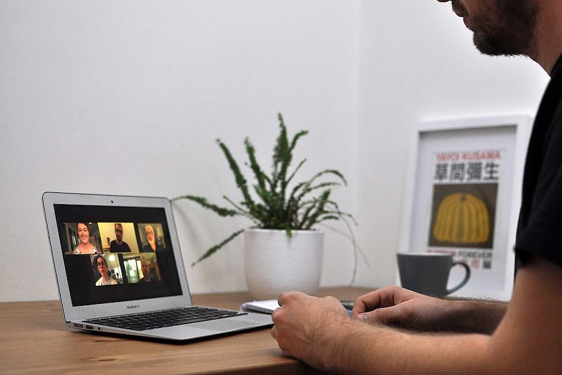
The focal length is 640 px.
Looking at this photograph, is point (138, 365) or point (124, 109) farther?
point (124, 109)

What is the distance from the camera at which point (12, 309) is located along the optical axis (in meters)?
1.16

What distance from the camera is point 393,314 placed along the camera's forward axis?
98 cm

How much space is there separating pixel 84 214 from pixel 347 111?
99 centimetres

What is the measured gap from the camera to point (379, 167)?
1836 mm

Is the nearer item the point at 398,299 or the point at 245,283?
the point at 398,299

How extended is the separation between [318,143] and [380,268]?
1.28 feet

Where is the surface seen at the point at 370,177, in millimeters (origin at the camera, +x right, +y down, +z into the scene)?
(258, -30, 1857)

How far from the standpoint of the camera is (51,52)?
4.23 ft

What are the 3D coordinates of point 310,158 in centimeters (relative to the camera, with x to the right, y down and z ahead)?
(8, -8, 177)

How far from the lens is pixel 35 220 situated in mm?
1270

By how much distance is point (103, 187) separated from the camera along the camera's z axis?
4.48 ft

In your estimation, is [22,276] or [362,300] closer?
[362,300]

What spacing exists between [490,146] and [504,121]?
0.07 metres

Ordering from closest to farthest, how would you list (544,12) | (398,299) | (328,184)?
(544,12) → (398,299) → (328,184)

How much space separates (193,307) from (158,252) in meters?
0.12

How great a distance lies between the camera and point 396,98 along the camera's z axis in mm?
1812

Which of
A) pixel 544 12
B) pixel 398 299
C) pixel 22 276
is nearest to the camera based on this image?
pixel 544 12

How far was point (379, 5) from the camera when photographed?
1.87 metres

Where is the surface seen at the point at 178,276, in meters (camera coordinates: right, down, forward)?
(-0.20, 0.17, 1.23)

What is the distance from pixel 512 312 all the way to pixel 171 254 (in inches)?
28.6

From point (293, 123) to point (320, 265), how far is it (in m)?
0.46

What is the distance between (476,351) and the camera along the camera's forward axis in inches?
27.4
